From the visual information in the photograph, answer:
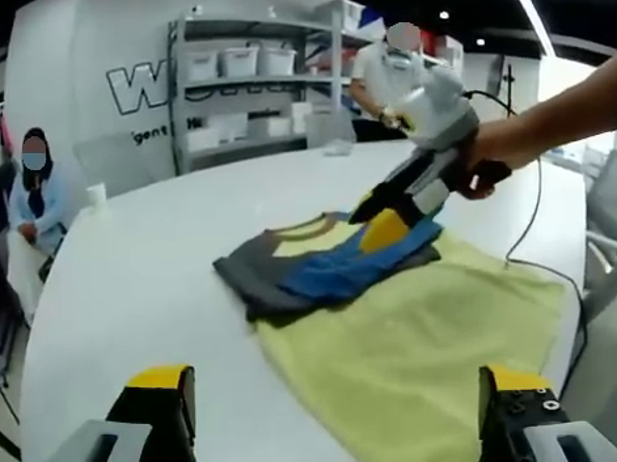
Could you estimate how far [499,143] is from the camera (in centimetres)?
22.1

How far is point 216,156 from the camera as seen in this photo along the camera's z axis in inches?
99.40

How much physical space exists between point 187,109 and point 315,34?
1.516 m

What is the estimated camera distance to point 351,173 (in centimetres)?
85.3

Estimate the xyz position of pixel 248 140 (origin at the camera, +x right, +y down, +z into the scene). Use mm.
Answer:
(-520, -759, 2230)

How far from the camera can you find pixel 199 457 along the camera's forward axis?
0.146 meters

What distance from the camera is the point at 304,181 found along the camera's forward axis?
78.2 cm

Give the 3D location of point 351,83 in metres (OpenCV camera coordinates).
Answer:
(0.252, -0.960, 1.603)

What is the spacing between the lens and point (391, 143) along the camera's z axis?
1509 millimetres

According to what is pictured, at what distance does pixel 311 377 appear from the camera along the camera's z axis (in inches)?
8.52

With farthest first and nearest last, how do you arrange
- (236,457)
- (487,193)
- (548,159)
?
(548,159)
(487,193)
(236,457)

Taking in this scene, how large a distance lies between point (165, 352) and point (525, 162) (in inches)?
17.38

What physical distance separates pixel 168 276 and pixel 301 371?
25.9 centimetres

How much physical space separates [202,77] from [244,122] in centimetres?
64.6

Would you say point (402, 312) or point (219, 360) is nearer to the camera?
point (219, 360)

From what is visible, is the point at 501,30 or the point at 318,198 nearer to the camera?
the point at 318,198

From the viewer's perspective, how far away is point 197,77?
5.908ft

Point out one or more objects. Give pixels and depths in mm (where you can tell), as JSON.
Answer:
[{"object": "standing person", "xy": [384, 76], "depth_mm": 1473}, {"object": "cable", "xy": [525, 233]}, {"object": "garment", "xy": [338, 266], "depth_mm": 363}, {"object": "seated person", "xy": [34, 194]}]
